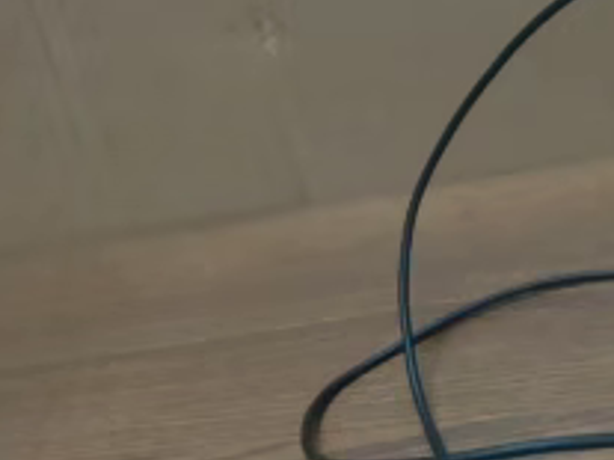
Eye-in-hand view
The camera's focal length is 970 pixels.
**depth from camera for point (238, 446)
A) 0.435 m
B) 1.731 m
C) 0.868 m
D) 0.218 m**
A

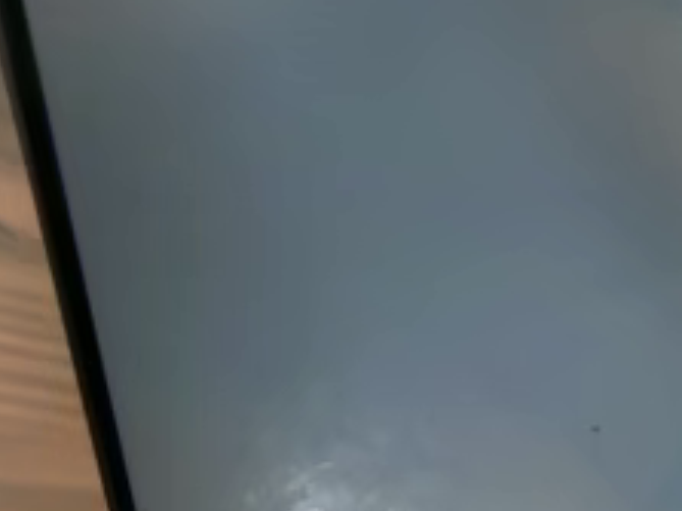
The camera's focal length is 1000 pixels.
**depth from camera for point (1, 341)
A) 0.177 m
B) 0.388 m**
A

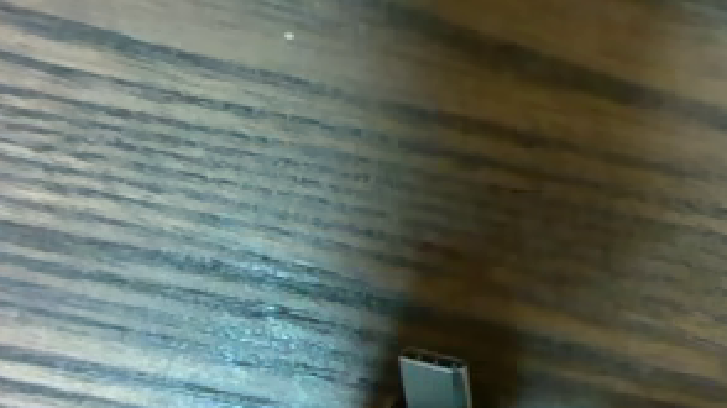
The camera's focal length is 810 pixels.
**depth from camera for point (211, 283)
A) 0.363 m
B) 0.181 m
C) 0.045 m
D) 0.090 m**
D

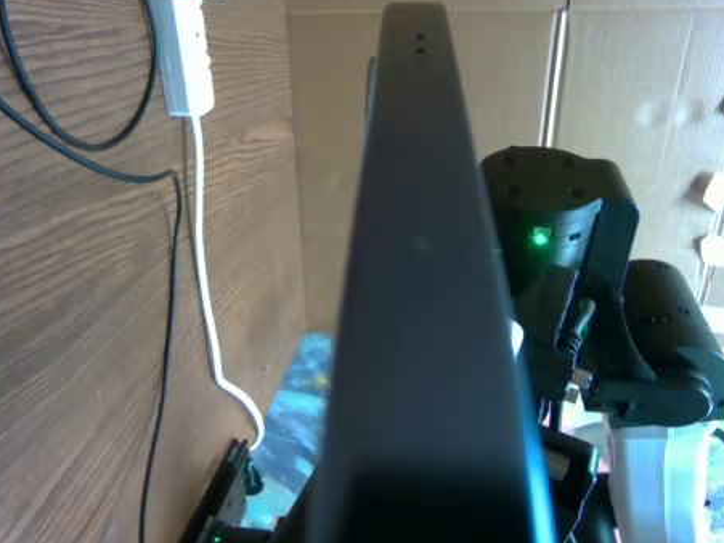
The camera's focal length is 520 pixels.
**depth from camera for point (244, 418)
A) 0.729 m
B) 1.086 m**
A

